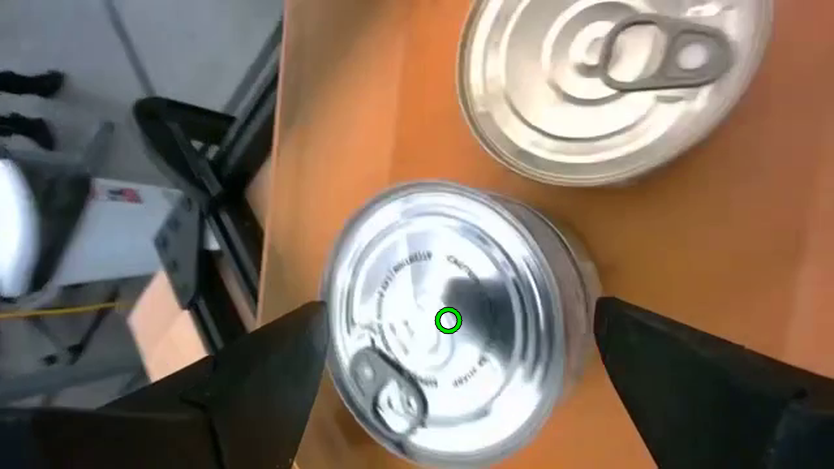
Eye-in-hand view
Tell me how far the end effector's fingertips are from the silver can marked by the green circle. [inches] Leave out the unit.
0.3
